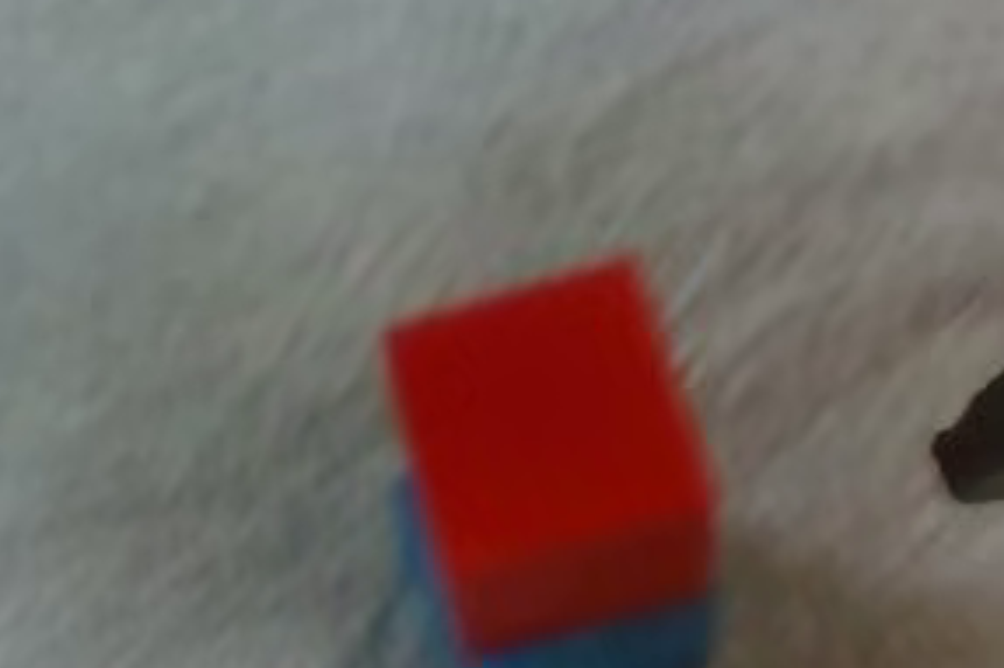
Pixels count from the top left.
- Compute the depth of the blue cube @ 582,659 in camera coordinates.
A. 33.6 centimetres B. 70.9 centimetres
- A
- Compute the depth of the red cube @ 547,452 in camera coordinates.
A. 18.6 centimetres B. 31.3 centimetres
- B
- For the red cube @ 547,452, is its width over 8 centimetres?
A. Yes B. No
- B
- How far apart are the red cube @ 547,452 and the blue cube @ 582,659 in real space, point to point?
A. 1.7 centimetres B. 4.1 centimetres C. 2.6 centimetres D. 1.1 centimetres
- B
